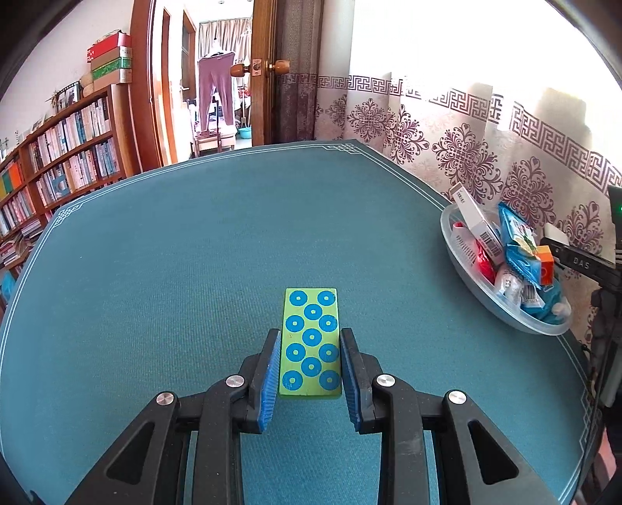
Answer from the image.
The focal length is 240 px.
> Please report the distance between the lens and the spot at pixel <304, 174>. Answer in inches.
14.6 inches
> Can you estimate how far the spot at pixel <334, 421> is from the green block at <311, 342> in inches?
2.6 inches
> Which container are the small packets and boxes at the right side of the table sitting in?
A pale plastic bowl
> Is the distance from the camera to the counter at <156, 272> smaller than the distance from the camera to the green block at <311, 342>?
no
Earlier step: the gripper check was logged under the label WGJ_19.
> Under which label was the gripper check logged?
WGJ_19
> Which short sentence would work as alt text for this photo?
A robot gripper holds a dotted block over a table in a home.
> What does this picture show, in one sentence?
A gripper's two jaws are around a green block with blue dots above a teal table, with a bowl of small items, a patterned curtain, a bookcase and an open door around it.
